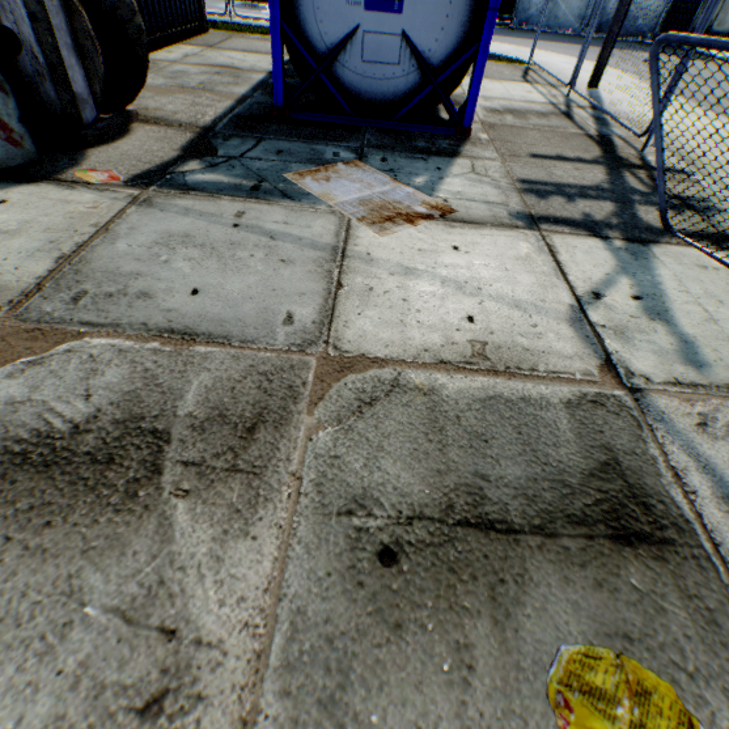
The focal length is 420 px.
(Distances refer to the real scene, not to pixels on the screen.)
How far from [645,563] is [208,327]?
261 cm

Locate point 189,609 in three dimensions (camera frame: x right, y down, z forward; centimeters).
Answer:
(-64, 90, 158)

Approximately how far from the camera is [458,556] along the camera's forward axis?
1.79 meters

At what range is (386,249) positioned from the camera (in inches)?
141

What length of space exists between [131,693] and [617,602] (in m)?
1.80

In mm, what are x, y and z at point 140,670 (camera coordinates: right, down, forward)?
(-746, 1019, 1446)

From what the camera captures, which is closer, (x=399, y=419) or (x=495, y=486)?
(x=495, y=486)

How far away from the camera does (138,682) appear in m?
1.42

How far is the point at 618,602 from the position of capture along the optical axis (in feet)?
5.63

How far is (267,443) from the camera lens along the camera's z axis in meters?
2.11

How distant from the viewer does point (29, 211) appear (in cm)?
353

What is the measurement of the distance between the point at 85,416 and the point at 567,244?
159 inches

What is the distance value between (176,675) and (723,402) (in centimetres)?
316

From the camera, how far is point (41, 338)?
249cm

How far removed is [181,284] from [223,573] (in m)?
2.05

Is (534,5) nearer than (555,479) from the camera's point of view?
No

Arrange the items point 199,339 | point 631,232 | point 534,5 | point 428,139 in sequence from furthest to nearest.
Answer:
point 534,5, point 428,139, point 631,232, point 199,339

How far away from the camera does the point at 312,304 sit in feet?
9.65

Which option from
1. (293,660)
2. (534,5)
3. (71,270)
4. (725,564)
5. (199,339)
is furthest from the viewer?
(534,5)

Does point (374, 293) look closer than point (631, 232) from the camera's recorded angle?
Yes

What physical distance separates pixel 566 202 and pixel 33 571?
5356 millimetres

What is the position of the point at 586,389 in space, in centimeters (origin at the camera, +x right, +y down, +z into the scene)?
(136, 15, 256)

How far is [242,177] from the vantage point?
14.5 ft
